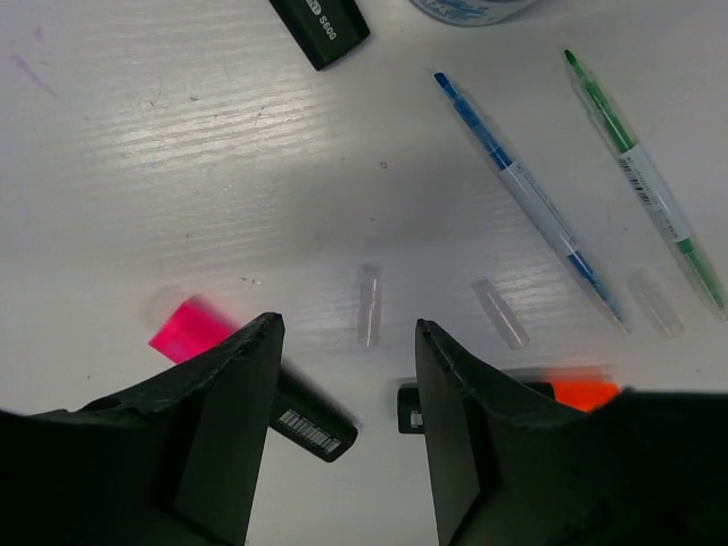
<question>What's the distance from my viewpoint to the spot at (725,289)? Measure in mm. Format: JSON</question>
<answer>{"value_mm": 205}</answer>
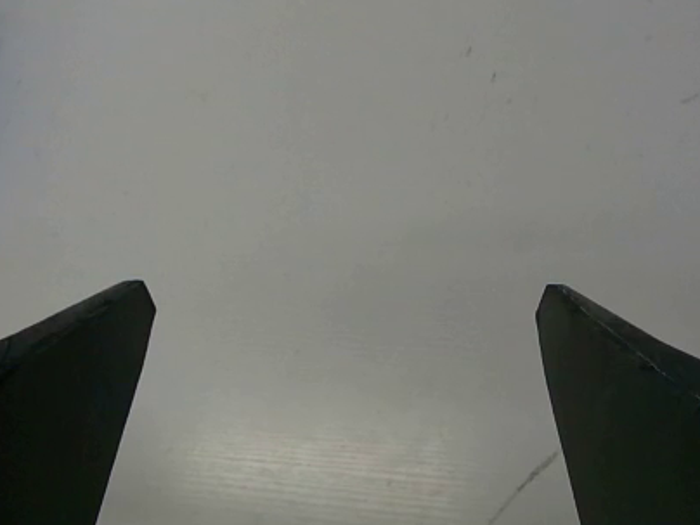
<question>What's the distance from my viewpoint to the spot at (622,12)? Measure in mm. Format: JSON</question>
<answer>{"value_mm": 525}</answer>
